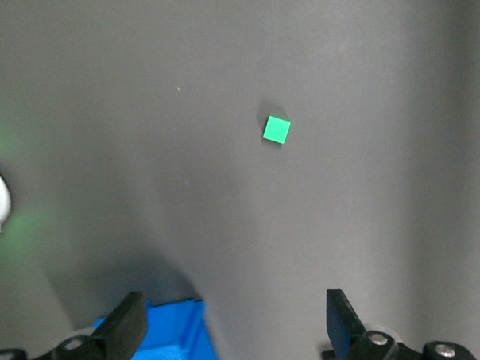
[request] If a rail moved the gripper sideways until it reached the green cube seen at 278,127, would it carry the gripper left or right in the camera image?
[reply] right
[request] In the camera's view, which direction should the gripper travel to get farther from the green cube seen at 278,127, left or right?
[reply] left
